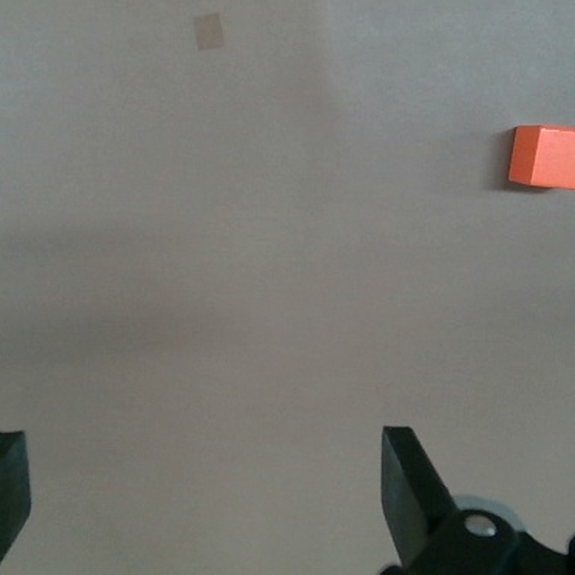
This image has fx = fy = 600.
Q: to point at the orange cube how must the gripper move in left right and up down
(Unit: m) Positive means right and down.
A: [+0.259, -0.080]
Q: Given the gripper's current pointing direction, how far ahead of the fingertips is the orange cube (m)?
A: 0.329
